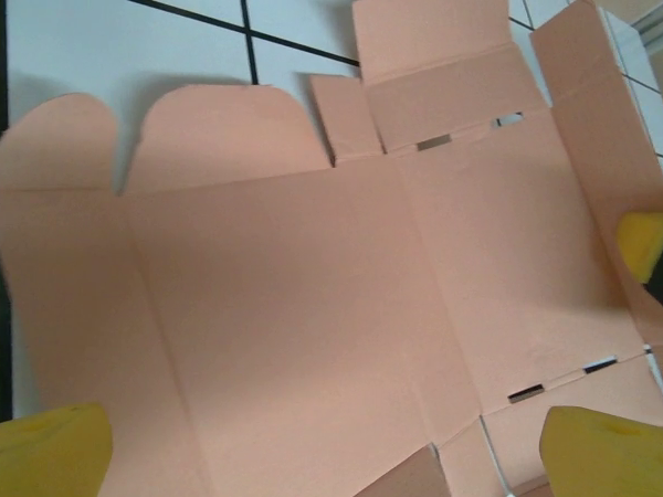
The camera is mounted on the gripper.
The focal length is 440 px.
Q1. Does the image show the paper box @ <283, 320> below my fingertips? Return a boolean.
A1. False

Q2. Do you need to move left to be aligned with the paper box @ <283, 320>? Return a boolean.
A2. True

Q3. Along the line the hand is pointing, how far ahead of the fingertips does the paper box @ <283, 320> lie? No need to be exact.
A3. Around 9 centimeters

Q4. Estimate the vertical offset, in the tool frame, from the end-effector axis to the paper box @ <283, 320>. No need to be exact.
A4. Down: 3 centimeters

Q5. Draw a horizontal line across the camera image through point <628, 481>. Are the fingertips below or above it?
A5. Above

